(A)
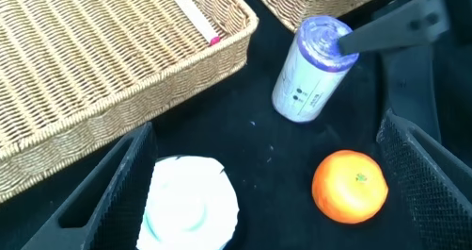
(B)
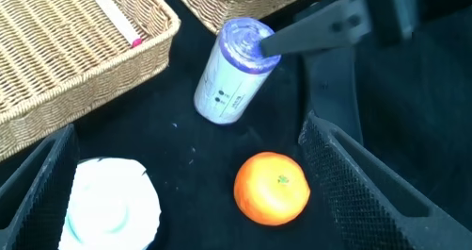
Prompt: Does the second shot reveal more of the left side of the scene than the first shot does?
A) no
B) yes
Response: A)

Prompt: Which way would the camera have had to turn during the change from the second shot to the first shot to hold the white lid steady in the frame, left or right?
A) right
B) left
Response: A)

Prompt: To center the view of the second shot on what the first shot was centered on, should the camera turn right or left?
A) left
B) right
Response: A)

